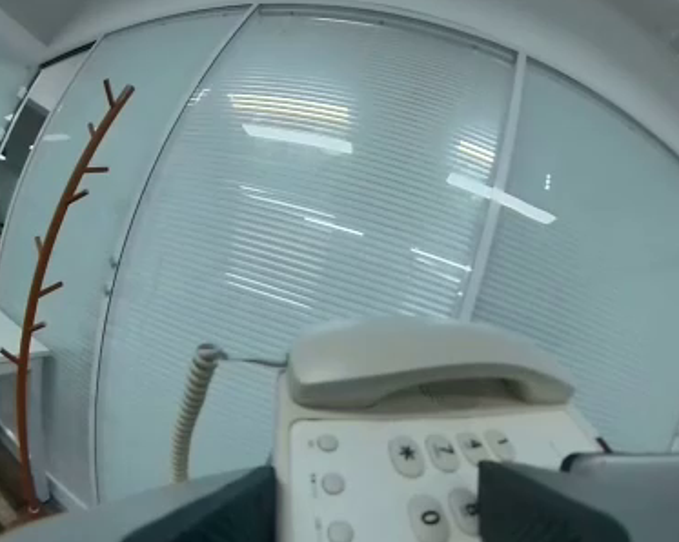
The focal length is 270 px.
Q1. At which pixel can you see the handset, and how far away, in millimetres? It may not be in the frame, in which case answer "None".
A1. [425, 364], 101 mm

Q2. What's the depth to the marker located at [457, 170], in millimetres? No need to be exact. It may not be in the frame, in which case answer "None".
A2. None

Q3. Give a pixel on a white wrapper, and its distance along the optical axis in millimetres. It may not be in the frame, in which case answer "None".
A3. None

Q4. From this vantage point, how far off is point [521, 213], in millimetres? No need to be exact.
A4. 785 mm

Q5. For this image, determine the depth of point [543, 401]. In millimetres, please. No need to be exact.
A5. 107 mm

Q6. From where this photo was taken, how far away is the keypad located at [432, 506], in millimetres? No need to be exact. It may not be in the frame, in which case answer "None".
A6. 71 mm

